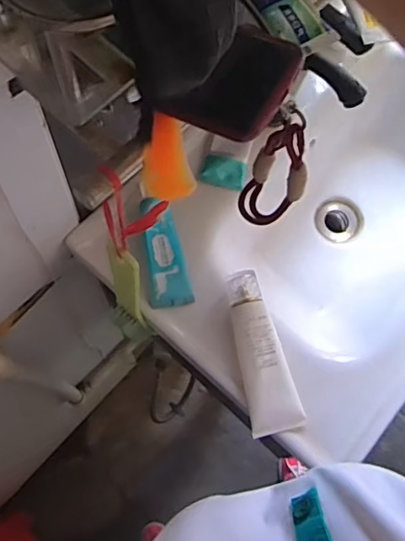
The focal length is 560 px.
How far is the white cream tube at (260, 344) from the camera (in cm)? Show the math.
Edges: (249, 269), (280, 432)
Actual size ≈ 17.7 cm
Size in pixels = √((280 − 249)² + (432 − 269)²) = 166 px
Distance = focal length × actual size / size in pixels = 560 × 17.7 / 166 = 59.7 cm
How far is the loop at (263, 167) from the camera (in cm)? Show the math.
Edges: (302, 125), (258, 226)
Actual size ≈ 8.4 cm
Size in pixels = √((302 − 258)² + (226 − 125)²) = 110 px
Distance = focal length × actual size / size in pixels = 560 × 8.4 / 110 = 42.8 cm
